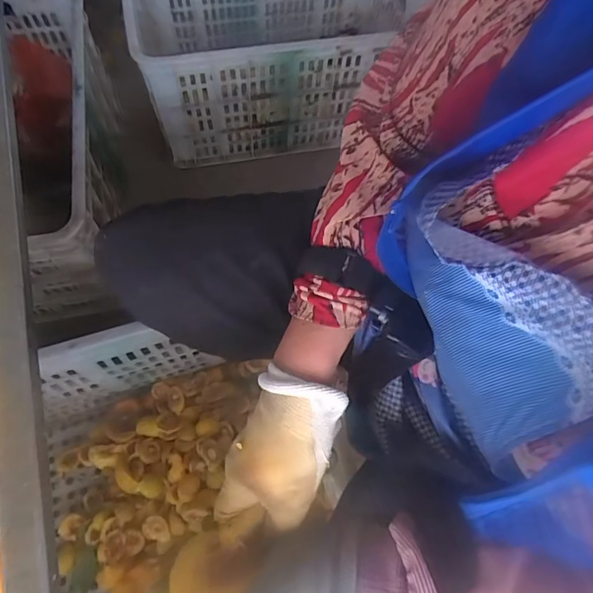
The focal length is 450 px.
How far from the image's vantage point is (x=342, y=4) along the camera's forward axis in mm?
998

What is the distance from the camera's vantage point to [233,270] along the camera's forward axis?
1.179 feet

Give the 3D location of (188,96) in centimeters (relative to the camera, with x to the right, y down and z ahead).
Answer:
(-19.5, -36.3, 77.9)

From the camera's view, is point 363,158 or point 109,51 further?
point 109,51

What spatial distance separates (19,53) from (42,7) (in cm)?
9.3

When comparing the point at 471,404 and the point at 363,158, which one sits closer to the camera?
the point at 471,404

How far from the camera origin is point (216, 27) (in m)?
0.99

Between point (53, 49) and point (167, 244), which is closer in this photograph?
point (167, 244)

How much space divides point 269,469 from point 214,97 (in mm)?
699

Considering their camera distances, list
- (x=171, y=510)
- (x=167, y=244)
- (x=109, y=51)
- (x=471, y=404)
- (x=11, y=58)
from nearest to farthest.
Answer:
(x=471, y=404)
(x=167, y=244)
(x=171, y=510)
(x=11, y=58)
(x=109, y=51)

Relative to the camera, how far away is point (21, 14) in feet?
2.55

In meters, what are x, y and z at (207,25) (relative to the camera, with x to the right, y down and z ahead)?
(-0.206, -0.629, 0.984)

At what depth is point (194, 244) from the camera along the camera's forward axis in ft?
1.18

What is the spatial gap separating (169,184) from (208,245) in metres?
0.64

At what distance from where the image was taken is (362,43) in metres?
0.73

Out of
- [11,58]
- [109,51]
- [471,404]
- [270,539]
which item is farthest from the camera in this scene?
[109,51]

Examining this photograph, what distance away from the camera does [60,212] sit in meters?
0.74

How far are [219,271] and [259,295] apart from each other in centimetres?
3.8

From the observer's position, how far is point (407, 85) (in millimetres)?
278

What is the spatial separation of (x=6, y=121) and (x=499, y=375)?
1.549 ft

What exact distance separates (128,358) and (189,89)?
488 mm

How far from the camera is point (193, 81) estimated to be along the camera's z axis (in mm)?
742

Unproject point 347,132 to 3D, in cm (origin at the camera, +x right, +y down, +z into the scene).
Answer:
(3.7, -11.9, 31.4)
